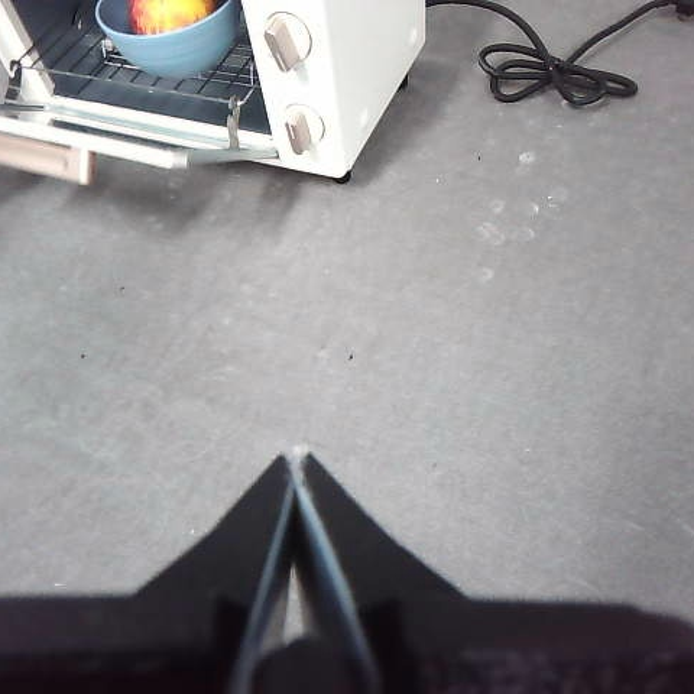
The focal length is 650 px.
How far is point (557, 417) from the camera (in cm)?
44.0
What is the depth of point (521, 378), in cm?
46.0
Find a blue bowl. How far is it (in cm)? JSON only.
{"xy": [178, 54], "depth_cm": 51.8}
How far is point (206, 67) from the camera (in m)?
0.54
